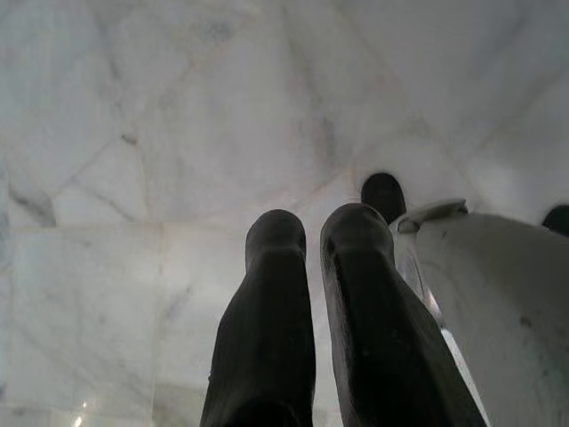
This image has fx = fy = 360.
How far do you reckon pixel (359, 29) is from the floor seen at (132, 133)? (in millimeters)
Approximately 432 millimeters.
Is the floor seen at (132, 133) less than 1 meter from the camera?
yes
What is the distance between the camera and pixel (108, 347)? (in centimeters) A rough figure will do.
It's roughly 72 centimeters from the lens.
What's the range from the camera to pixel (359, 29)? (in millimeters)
Roughly 591 millimeters.
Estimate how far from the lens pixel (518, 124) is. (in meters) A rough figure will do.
Maybe 0.58 meters.
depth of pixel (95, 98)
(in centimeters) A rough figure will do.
I'd say 66 centimeters.
